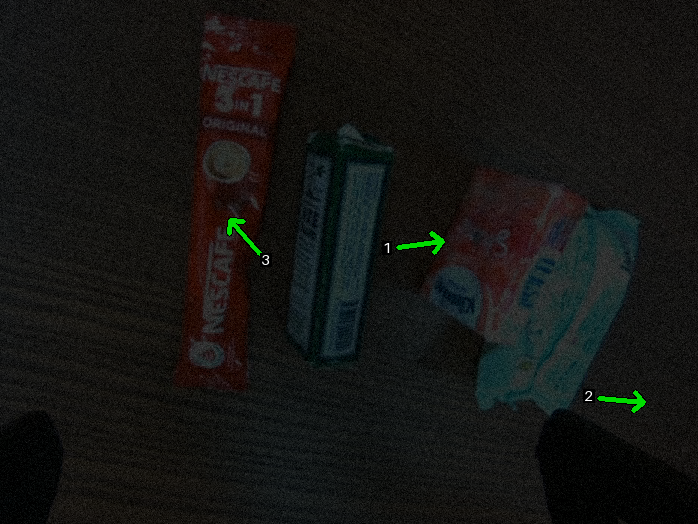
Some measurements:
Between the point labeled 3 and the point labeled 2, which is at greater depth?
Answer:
The point labeled 2.
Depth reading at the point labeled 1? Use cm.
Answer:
26 cm.
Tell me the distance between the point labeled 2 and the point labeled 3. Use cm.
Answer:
38 cm.
